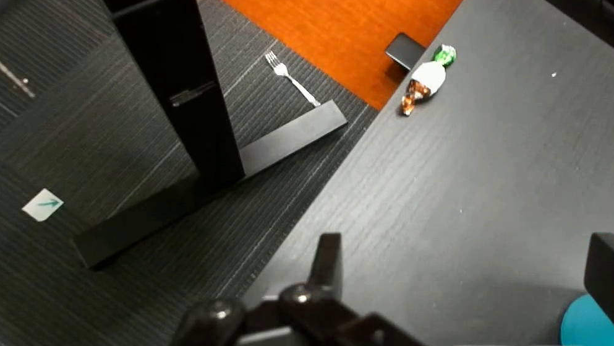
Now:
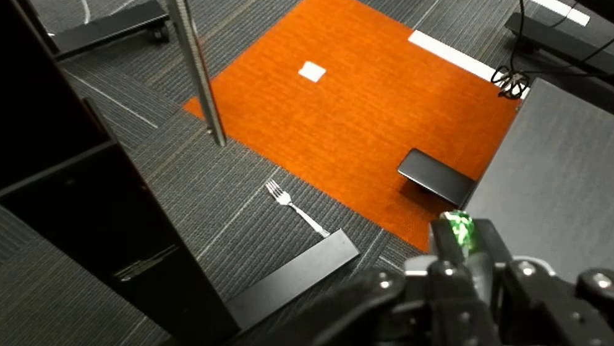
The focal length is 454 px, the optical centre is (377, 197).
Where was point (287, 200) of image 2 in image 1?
[284, 71]
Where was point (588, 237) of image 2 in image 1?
[501, 64]
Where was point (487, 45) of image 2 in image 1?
out of view
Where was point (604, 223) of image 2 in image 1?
[512, 57]
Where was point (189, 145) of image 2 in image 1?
hidden
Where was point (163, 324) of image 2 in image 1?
[192, 155]
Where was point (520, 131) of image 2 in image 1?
out of view
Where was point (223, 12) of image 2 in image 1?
out of view
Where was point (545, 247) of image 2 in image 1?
[475, 66]
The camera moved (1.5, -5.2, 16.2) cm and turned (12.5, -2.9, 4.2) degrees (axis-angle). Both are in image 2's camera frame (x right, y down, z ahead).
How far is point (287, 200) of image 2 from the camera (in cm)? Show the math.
Same point in image 1: (284, 71)
Lens distortion: small
Corrected for the turn = (284, 71) rotated by (-12.5, 2.9, -4.2) degrees = (305, 180)
Disparity in y = 180 - 200 = -20 px
Pixels from centre = 180 - 197 = -17 px
Depth = (focal length × move down - pixels from centre × move ahead) / disparity = (454 × (-5.2) - (-17) × 16.2) / (-20) = (-2360.8 - (-275.4)) / (-20) = -2085.4 / (-20) = 104.3 cm
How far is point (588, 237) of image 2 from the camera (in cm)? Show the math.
Same point in image 1: (501, 64)
Lens distortion: small
Corrected for the turn = (501, 64) rotated by (-12.5, 2.9, -4.2) degrees = (514, 156)
Disparity in y = 156 - 237 = -81 px
Pixels from centre = 156 - 197 = -41 px
Depth = (focal length × move down - pixels from centre × move ahead) / disparity = (454 × (-5.2) - (-41) × 16.2) / (-81) = (-2360.8 - (-664.2)) / (-81) = -1696.6 / (-81) = 20.9 cm
